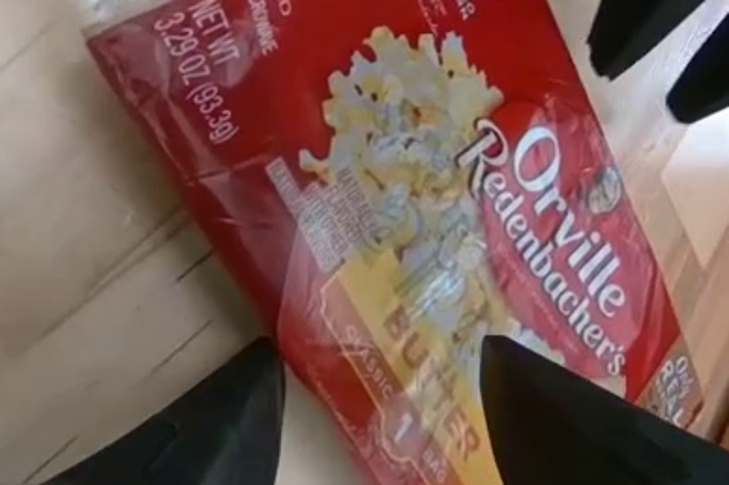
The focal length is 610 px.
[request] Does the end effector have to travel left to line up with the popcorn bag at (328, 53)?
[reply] Yes.
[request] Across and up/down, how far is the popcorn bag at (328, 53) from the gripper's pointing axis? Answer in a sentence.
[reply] The in-plane displacement from the gripper axis to the popcorn bag at (328, 53) amounts to 1.1 centimeters to the left and 5.2 centimeters up.
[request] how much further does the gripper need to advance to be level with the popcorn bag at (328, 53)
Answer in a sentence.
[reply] In the gripper's forward direction, the gap from the tips to the popcorn bag at (328, 53) measures 0.7 centimeters.
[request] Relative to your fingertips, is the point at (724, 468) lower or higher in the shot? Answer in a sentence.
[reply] In the shot, the point at (724, 468) appears lower than the fingertips.
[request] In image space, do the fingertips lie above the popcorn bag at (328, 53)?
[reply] No.
